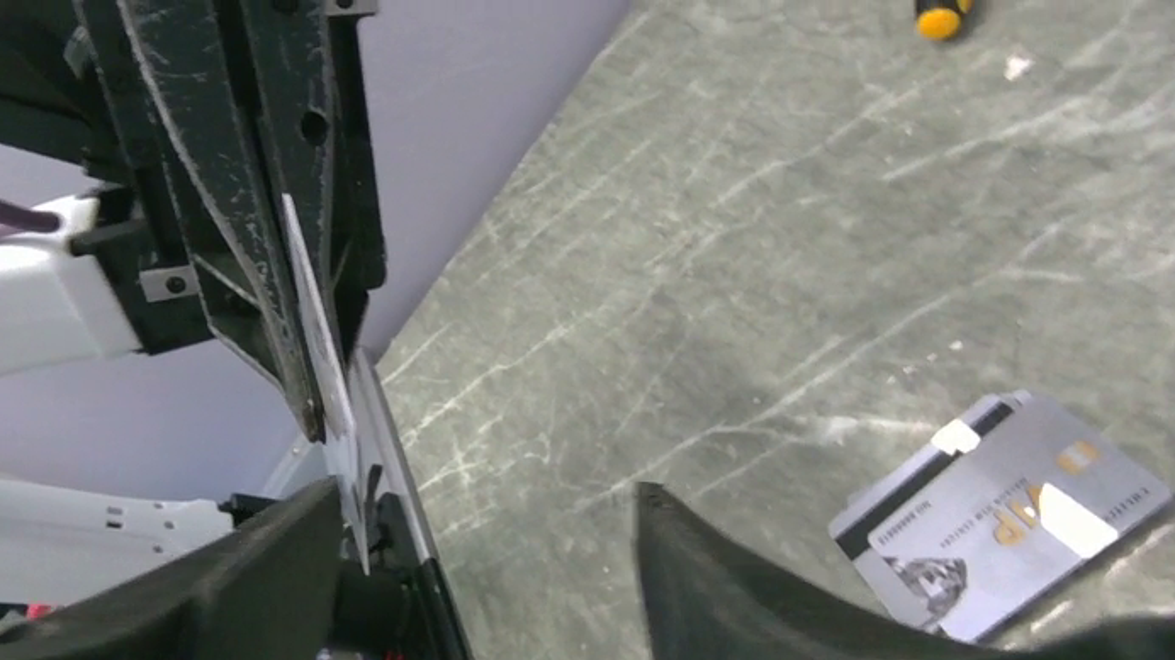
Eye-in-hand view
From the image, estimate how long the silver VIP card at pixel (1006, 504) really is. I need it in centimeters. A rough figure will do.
I make the silver VIP card at pixel (1006, 504) about 10 cm.
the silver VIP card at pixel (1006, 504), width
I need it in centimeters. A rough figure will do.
7 cm
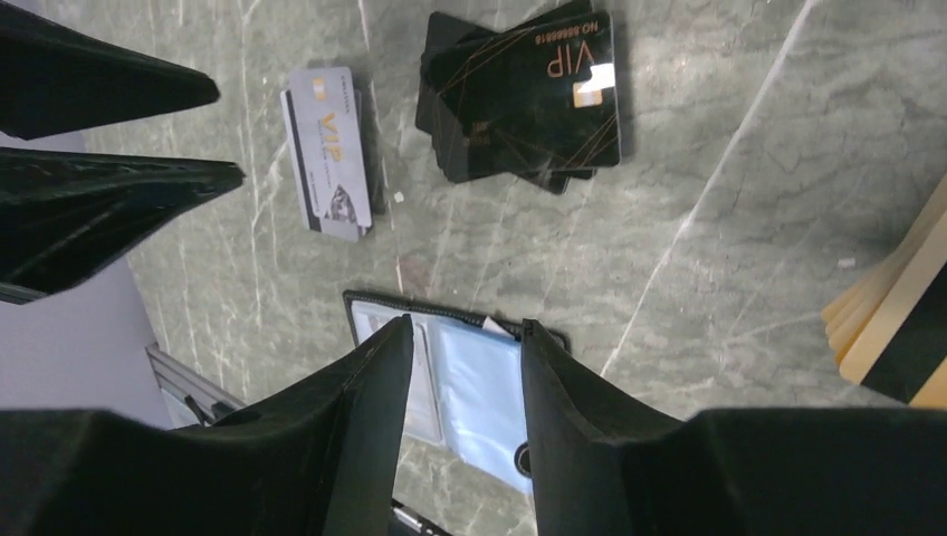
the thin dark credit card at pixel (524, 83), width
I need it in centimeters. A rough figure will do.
5 cm
